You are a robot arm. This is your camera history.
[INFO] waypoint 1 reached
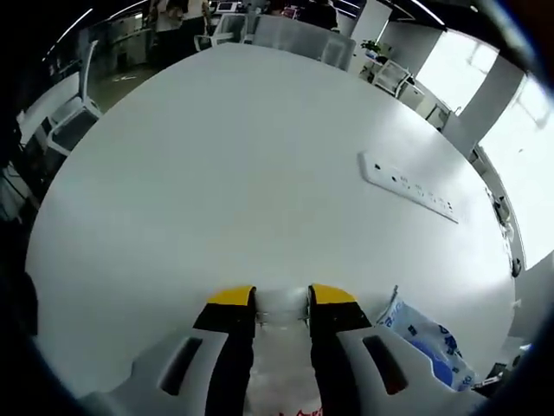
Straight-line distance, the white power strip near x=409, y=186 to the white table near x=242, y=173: 10 in.
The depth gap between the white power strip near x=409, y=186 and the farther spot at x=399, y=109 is 10 in.
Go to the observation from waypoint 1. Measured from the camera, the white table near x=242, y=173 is 7 in away.
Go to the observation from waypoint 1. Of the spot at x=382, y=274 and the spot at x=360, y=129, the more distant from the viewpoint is the spot at x=360, y=129.
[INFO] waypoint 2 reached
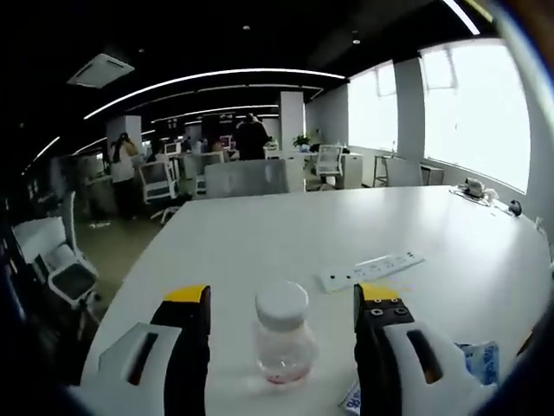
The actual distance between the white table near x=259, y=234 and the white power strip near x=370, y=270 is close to 12 in.
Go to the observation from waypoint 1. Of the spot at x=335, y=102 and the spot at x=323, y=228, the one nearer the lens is the spot at x=323, y=228.
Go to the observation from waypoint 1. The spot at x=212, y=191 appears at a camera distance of 6 in.
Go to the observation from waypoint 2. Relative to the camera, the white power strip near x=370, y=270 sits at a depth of 14 in.
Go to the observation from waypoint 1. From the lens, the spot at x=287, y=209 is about 7 in away.
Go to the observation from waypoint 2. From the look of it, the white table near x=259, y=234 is 20 in from the camera.
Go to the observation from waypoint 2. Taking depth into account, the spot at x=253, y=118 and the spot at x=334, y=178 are 80 in apart.
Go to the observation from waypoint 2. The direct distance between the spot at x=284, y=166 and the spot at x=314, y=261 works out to 26 in.
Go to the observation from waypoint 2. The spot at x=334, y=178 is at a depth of 140 in.
